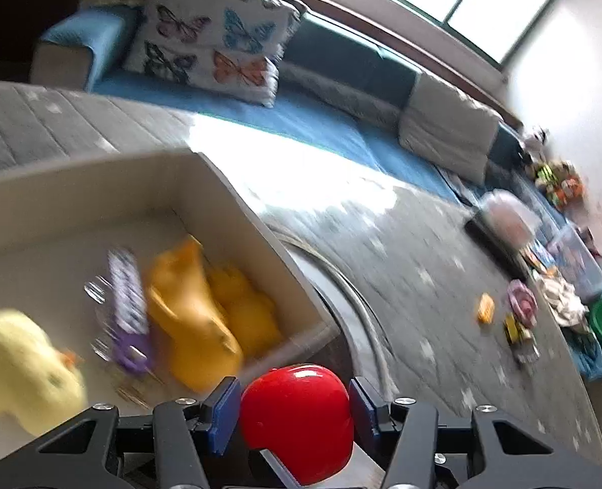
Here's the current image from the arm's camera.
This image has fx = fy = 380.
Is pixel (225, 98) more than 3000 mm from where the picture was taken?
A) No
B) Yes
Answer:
A) No
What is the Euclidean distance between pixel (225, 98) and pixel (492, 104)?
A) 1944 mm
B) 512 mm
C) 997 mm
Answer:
A) 1944 mm
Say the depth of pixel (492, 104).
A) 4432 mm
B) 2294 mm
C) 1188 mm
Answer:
B) 2294 mm
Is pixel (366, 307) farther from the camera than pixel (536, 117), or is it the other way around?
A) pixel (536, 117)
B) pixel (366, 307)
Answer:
A) pixel (536, 117)
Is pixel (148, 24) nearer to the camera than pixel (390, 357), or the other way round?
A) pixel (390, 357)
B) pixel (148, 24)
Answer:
A) pixel (390, 357)
